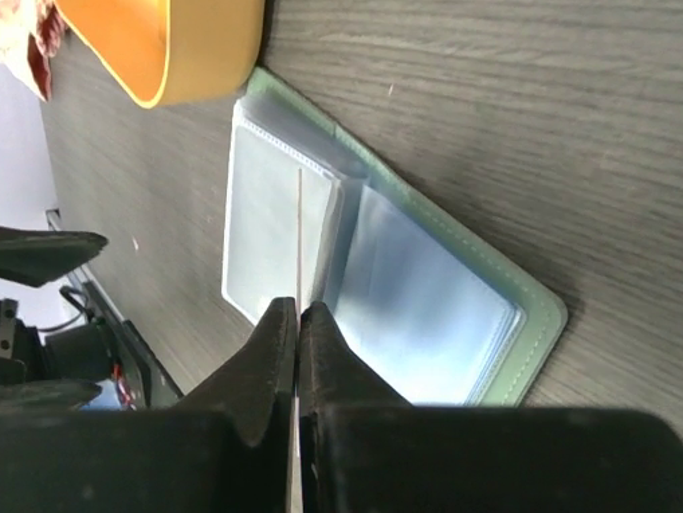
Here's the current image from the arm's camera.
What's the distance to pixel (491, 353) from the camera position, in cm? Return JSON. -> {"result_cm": 15.8}
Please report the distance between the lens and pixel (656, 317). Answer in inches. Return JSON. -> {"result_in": 5.1}
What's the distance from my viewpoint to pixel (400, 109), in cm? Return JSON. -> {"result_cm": 17.6}
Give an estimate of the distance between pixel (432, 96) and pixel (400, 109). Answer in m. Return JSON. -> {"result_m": 0.014}
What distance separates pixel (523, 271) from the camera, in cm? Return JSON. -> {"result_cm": 15.3}
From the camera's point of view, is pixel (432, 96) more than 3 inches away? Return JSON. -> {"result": true}
